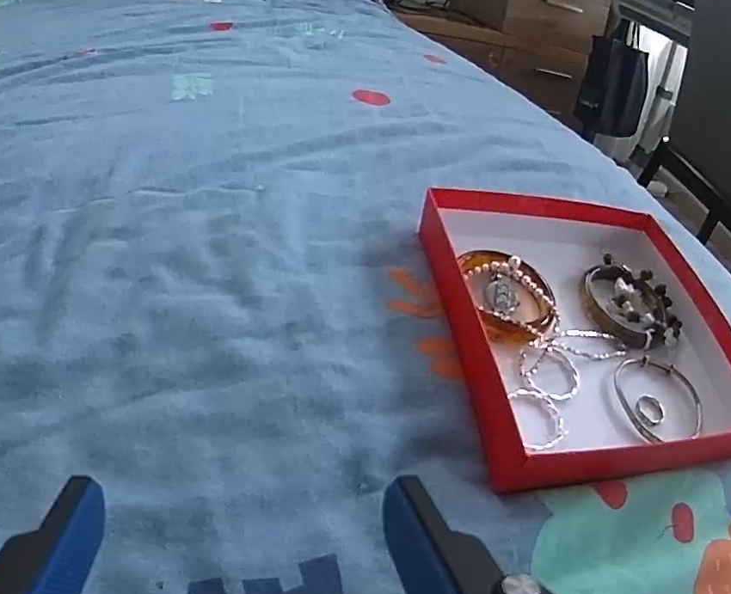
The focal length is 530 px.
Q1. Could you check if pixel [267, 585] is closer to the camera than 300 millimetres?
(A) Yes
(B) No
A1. (A) Yes

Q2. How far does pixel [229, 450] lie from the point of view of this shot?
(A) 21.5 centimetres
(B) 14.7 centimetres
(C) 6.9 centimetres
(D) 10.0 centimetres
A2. (A) 21.5 centimetres

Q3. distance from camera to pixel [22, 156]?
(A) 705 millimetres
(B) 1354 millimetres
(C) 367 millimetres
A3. (C) 367 millimetres

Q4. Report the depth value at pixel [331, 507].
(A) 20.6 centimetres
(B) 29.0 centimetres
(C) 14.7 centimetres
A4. (A) 20.6 centimetres

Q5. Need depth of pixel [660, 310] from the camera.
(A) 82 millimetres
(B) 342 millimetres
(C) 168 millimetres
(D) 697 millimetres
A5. (B) 342 millimetres

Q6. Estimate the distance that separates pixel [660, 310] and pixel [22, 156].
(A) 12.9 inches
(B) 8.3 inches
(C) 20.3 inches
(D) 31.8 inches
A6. (C) 20.3 inches

